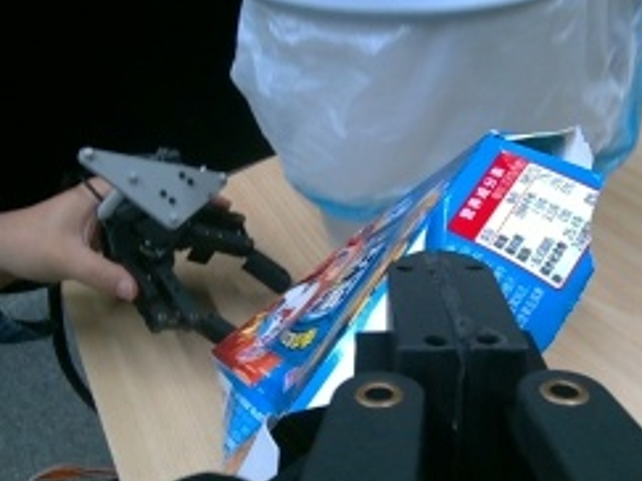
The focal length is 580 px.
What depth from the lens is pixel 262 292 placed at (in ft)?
1.60

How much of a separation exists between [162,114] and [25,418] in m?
0.82

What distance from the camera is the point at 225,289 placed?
19.65 inches

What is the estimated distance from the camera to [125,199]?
390 mm

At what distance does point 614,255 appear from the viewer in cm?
43.8

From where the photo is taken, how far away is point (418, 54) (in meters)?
0.25

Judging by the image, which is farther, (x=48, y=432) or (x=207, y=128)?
(x=207, y=128)

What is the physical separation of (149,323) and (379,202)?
0.20 meters

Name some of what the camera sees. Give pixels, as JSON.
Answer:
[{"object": "box", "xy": [519, 223]}]

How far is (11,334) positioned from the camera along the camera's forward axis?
473mm

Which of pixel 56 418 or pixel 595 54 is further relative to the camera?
pixel 56 418

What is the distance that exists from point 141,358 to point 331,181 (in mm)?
236

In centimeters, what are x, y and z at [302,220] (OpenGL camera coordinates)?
(-1.6, 1.8, -55.0)

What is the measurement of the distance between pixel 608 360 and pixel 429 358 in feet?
1.15

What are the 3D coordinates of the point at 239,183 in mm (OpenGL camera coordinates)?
(-83, 59, -617)

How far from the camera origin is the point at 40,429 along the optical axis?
51.45 inches

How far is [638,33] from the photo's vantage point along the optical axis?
29.1 cm

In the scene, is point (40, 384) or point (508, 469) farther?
point (40, 384)
